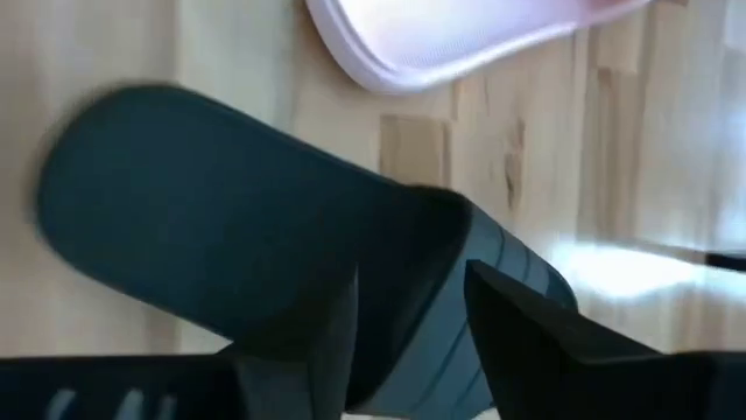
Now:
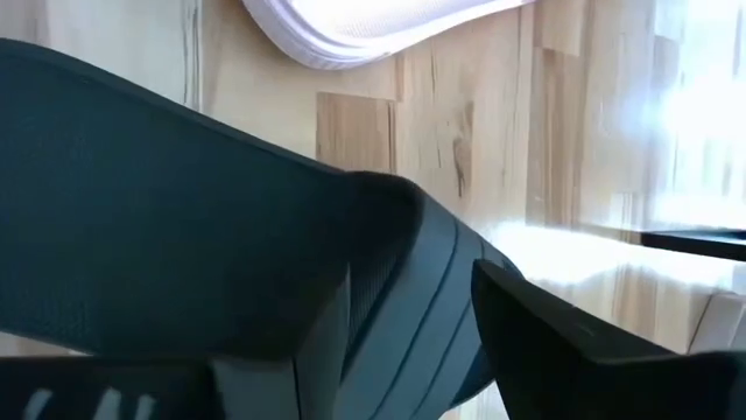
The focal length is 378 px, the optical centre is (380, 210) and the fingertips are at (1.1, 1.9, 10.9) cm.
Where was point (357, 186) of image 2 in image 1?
[413, 197]
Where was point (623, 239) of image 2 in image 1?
[684, 258]
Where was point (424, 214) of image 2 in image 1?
[472, 225]
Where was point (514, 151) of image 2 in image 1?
[566, 166]
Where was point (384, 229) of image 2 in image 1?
[437, 236]
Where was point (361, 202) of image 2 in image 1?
[417, 213]
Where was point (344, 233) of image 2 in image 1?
[401, 240]
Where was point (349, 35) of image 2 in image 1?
[410, 65]
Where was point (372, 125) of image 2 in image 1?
[429, 143]
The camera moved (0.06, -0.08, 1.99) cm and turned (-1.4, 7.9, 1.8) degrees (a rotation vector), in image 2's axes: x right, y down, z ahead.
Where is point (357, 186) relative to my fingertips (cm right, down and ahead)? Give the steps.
In image 1: (413, 197)
Lens distortion: small
With the camera's turn undone = (413, 197) rotated by (1.4, -7.9, -1.8) degrees = (360, 188)
Parallax in x = 360 - 357 = 3 px, too small to triangulate
Estimated depth ≈ 15.8 cm
Right of the camera = (x - centre x) × depth / focal length = (357 - 380) × 15.8 / 378 = -1.0 cm
Down from the camera = (y - centre y) × depth / focal length = (186 - 210) × 15.8 / 378 = -1.0 cm
From the fingertips = (right, down, depth) - fingertips = (-1.0, -1.0, 15.8) - (1.1, 1.9, 10.9) = (-2.1, -2.9, 4.9) cm
Would the fingertips close on that exact spot? no
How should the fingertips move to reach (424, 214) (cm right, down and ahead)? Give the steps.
In image 1: (472, 225)
Lens distortion: small
With the camera's turn undone = (472, 225) rotated by (1.4, -7.9, -1.8) degrees = (418, 213)
Parallax in x = 418 - 424 = -6 px, too small to triangulate
Estimated depth ≈ 13.4 cm
Right of the camera = (x - centre x) × depth / focal length = (424 - 380) × 13.4 / 378 = 1.6 cm
Down from the camera = (y - centre y) × depth / focal length = (214 - 210) × 13.4 / 378 = 0.1 cm
From the fingertips = (right, down, depth) - fingertips = (1.6, 0.1, 13.4) - (1.1, 1.9, 10.9) = (0.5, -1.8, 2.5) cm
Would the fingertips close on that exact spot? no
